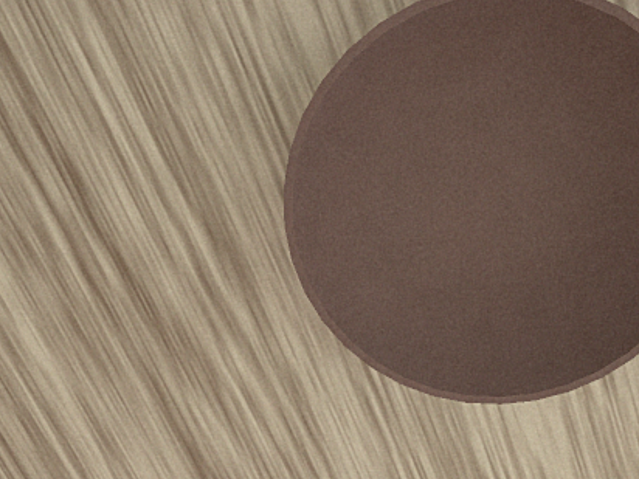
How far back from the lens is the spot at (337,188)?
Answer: Approx. 269 mm.
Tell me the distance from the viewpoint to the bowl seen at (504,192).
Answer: Approx. 278 mm.
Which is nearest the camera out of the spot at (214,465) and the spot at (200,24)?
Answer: The spot at (200,24).
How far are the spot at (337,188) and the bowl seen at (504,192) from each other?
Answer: Approx. 62 mm.
